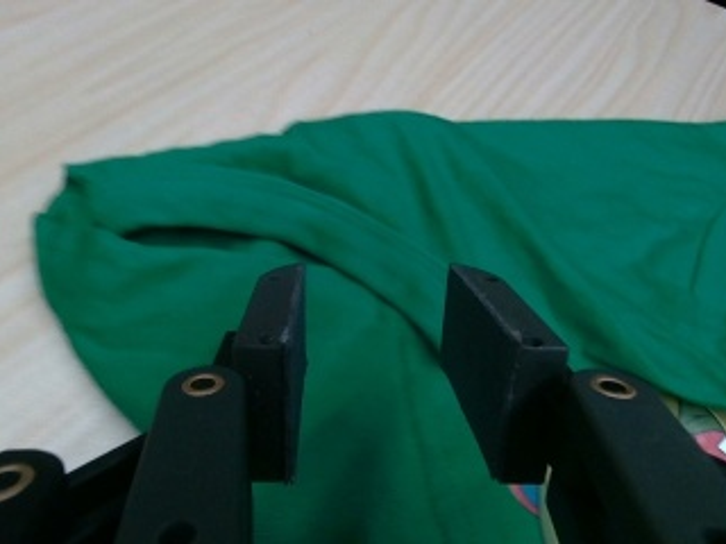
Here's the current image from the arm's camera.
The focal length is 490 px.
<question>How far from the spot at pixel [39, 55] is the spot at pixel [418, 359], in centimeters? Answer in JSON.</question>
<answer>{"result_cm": 20.3}</answer>
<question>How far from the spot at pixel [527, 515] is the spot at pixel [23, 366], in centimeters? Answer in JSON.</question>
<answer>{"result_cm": 13.9}</answer>
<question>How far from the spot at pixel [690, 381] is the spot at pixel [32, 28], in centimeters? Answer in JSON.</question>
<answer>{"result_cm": 29.2}</answer>
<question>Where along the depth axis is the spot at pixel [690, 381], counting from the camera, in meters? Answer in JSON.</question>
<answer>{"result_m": 0.153}</answer>
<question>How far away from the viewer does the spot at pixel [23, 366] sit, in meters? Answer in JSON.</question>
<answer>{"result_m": 0.129}</answer>
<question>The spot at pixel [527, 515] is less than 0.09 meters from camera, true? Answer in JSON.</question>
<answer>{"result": false}</answer>
